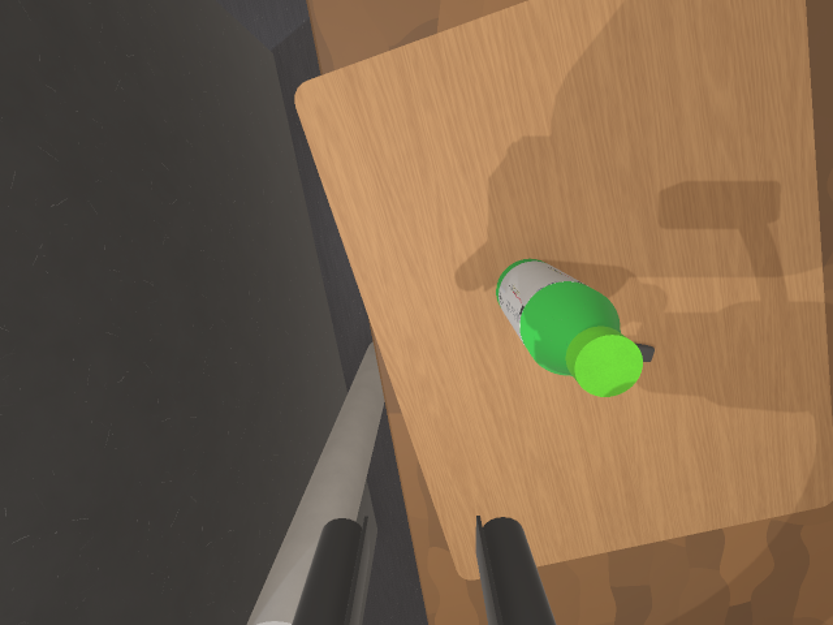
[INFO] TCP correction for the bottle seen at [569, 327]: right: 7.4 centimetres / up: 4.7 centimetres
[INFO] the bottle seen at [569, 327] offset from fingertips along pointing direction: 8.6 centimetres
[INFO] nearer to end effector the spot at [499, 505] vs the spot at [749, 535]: the spot at [499, 505]
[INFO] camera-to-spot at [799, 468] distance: 37.8 centimetres
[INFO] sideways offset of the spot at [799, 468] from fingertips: right: 34.5 centimetres
